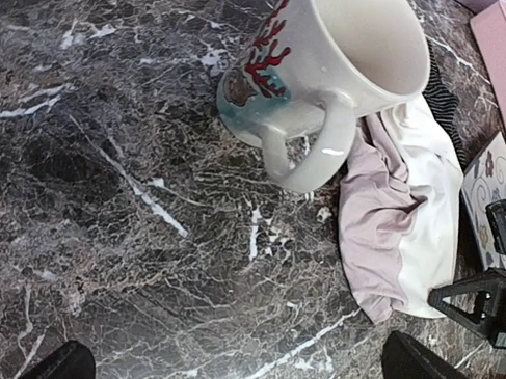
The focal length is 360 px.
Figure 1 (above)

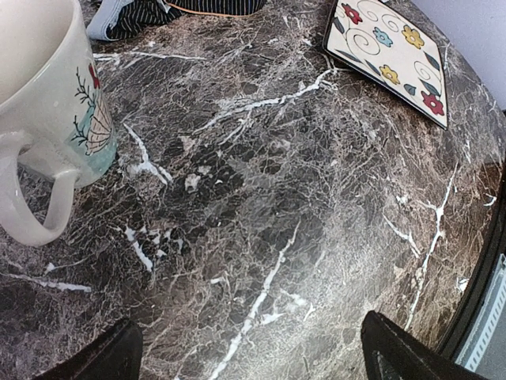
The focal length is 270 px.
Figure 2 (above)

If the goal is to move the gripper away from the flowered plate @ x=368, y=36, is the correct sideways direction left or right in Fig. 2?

left

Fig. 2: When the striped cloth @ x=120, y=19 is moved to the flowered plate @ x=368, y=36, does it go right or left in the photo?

right

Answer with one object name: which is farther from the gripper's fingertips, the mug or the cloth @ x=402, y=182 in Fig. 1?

the cloth

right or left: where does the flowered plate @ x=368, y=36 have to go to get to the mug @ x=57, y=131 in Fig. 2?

left

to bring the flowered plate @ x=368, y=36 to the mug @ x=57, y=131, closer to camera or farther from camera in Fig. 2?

closer

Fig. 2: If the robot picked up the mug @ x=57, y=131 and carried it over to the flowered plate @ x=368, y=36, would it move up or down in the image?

up

